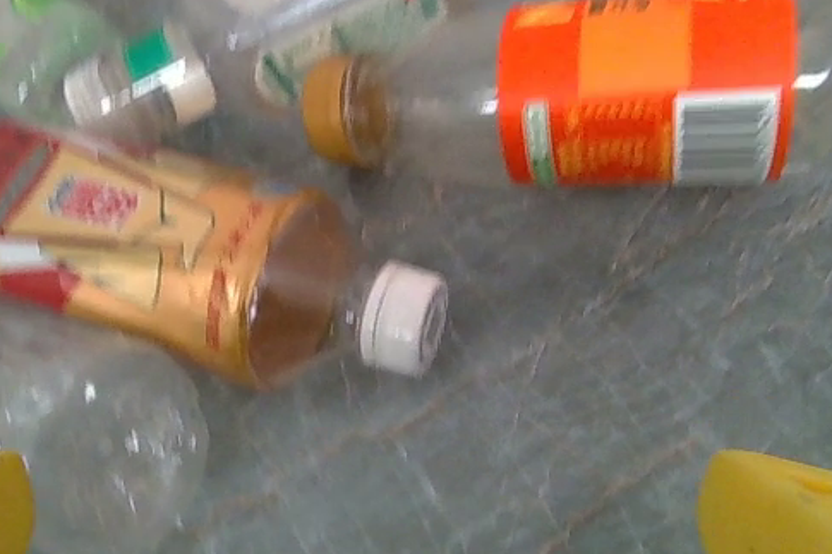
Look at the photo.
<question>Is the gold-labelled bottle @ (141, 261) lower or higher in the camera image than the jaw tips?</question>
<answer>The gold-labelled bottle @ (141, 261) is higher in the camera image.</answer>
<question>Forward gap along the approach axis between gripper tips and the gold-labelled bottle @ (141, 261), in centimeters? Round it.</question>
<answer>About 10cm, forward only.</answer>
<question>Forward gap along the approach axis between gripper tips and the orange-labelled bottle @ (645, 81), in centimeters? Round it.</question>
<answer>About 11cm, forward only.</answer>
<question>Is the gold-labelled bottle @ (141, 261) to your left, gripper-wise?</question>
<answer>Yes.</answer>
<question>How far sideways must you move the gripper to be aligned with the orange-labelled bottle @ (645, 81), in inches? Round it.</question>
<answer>Should be 3in to the right.</answer>
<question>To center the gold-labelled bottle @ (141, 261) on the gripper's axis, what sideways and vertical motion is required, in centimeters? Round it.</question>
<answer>It's 7cm to the left and 2cm down in the gripper's frame.</answer>
